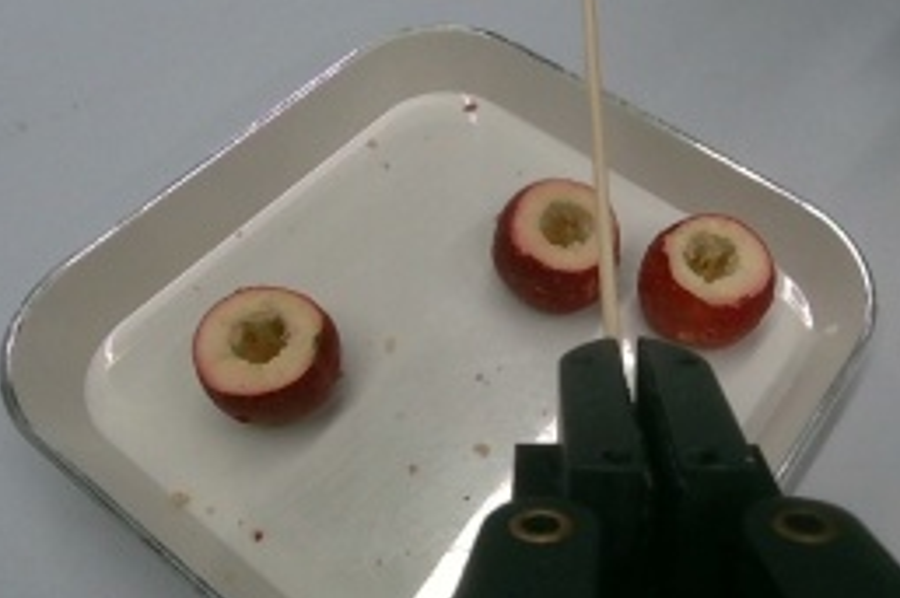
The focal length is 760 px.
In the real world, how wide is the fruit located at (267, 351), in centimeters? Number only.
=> 2.9
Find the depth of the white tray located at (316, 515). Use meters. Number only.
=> 0.157
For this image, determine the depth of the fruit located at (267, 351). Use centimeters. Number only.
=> 16.5
